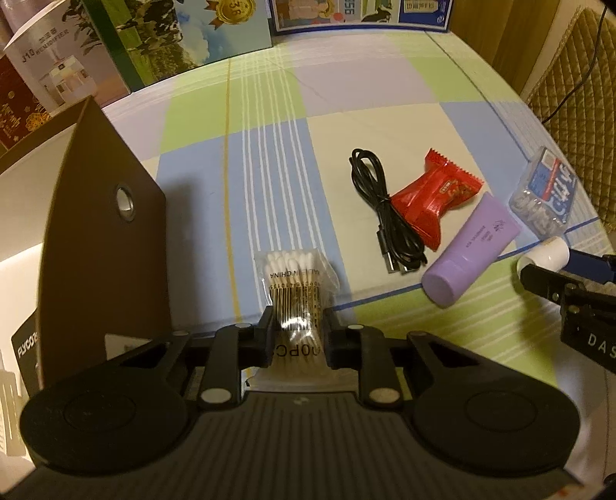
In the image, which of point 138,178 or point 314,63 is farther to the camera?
point 314,63

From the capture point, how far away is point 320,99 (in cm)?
26.3

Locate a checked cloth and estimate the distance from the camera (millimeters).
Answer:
(346, 127), 245 millimeters

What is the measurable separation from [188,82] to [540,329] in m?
0.45

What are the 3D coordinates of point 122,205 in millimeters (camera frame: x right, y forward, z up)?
(-107, 147, 24)

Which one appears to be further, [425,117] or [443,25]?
[443,25]

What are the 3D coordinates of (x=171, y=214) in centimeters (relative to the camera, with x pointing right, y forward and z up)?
(-10.7, 22.0, 2.6)

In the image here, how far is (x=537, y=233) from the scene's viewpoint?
19.0 centimetres

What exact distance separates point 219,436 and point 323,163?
21.4cm

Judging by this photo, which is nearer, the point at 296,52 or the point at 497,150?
the point at 497,150

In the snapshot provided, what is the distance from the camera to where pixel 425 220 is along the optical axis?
0.18 meters

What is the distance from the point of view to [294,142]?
9.48 inches

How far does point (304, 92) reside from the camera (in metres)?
0.27

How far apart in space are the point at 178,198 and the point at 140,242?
0.07 m

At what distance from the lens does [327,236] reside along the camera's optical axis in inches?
8.02

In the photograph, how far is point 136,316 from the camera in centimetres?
13.7

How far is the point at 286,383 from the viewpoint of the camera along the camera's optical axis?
0.13 m

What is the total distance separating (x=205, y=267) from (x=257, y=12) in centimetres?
30.5

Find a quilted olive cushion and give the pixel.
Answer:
(577, 77)
